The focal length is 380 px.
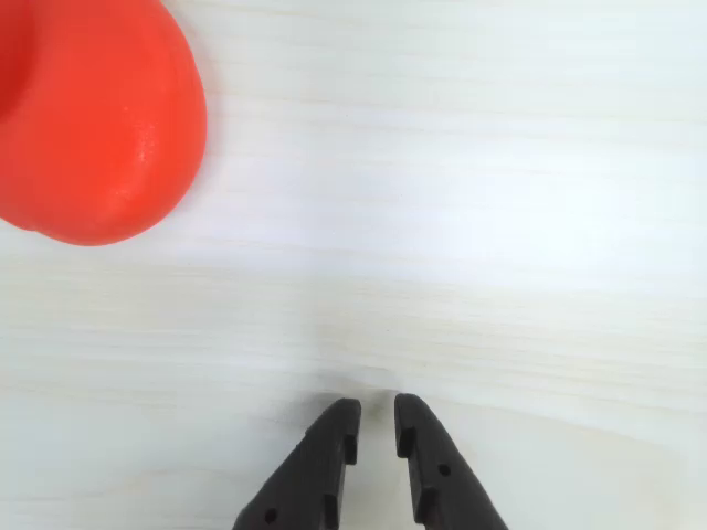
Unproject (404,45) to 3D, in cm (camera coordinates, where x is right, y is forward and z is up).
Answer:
(2.6, 12.3, 7.8)

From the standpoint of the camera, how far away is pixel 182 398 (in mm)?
131

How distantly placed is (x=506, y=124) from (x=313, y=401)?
110 mm

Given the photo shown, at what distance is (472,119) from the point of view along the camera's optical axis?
0.403ft

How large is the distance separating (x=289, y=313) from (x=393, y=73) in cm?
8.4

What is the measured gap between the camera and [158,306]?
5.13 inches

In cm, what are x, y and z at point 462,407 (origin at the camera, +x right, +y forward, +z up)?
(4.7, 12.8, -3.9)

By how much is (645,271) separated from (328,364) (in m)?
0.105

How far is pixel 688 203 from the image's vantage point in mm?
120

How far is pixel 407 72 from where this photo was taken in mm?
123

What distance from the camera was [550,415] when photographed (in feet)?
0.415

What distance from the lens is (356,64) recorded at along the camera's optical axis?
4.87 inches

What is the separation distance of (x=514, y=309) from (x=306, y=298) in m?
0.068

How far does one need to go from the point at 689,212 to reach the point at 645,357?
1.89 inches

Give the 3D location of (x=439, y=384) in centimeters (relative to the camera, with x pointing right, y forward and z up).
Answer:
(3.9, 12.7, -3.2)

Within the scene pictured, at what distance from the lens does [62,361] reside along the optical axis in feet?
0.434

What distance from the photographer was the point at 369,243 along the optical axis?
0.414 feet

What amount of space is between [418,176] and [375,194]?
0.59 inches
